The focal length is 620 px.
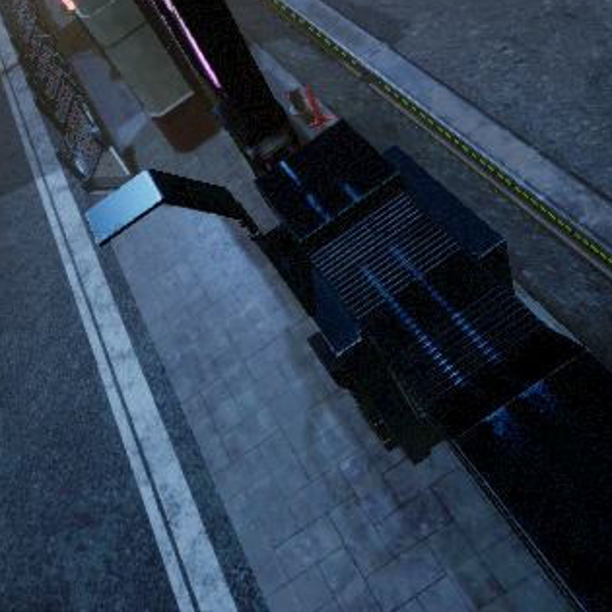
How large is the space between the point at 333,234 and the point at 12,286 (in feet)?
29.3

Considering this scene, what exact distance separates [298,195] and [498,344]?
216 centimetres

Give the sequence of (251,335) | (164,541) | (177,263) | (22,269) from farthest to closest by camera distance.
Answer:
(22,269)
(177,263)
(251,335)
(164,541)

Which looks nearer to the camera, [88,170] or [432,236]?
[432,236]

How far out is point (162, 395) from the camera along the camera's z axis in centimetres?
1000

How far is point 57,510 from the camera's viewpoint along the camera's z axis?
9.66 m

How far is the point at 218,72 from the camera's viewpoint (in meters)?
6.98

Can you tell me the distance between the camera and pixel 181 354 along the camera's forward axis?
10.2 meters

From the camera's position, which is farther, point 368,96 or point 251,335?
point 368,96

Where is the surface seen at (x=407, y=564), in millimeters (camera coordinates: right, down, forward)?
(1081, 2889, 7988)

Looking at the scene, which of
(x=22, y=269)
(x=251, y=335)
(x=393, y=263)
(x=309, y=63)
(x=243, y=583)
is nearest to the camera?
(x=393, y=263)

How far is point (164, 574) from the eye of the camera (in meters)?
8.76

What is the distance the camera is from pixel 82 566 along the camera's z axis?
915cm

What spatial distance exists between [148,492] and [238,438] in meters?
1.54

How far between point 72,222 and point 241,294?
473 cm

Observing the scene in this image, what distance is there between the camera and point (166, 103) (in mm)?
11273

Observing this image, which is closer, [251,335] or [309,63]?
[251,335]

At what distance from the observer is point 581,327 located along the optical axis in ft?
29.9

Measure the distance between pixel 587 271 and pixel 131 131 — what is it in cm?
944

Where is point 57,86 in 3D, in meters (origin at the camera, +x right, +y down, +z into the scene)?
(-6.28, -5.53, 14.37)

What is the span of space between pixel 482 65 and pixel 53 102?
10153mm

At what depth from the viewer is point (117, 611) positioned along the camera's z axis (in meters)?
8.73

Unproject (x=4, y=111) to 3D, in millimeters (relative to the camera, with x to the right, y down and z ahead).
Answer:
(-8371, -5373, 15707)
